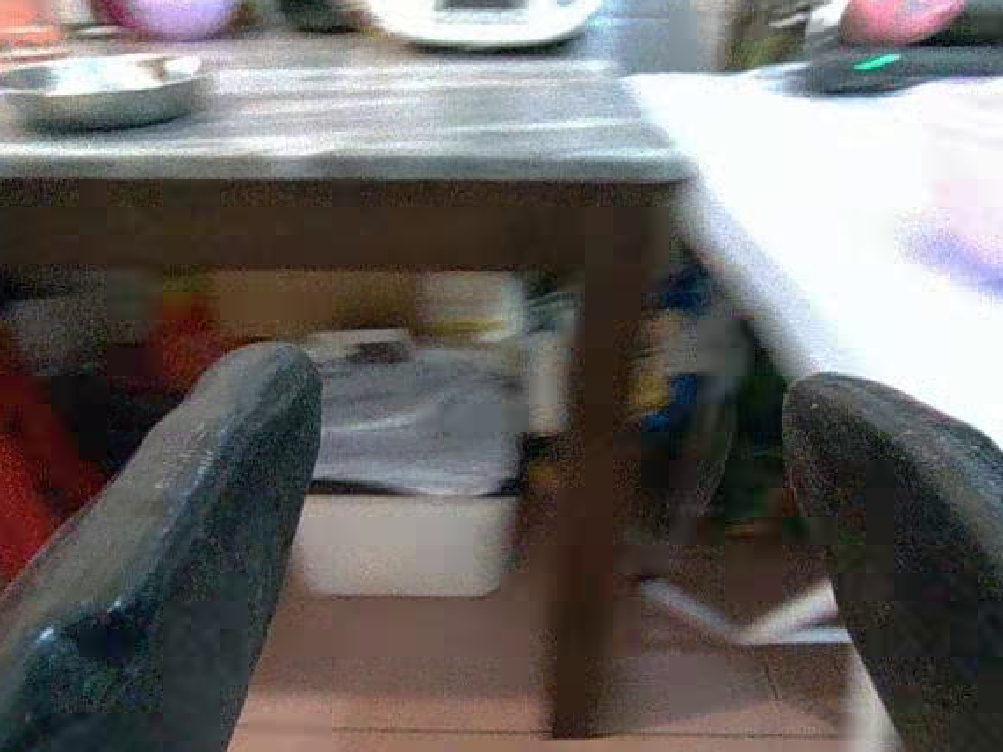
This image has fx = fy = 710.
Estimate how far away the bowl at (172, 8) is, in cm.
82.4
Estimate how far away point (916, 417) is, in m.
0.080
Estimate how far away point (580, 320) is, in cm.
54.0
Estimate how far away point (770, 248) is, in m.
0.342
